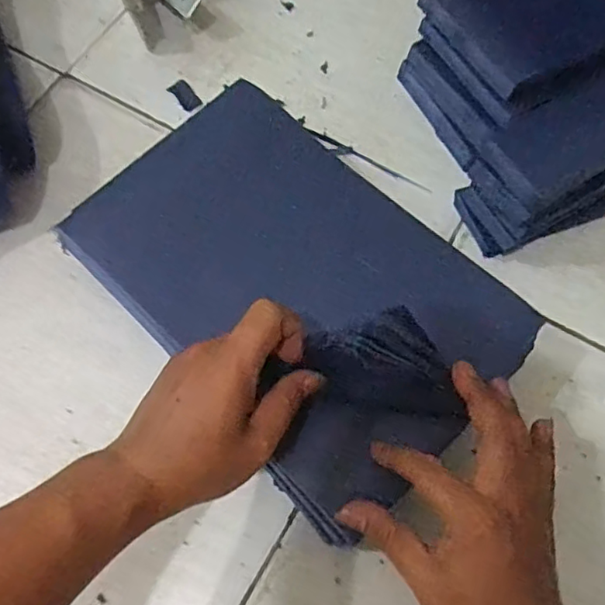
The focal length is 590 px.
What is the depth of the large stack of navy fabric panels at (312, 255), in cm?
44.8
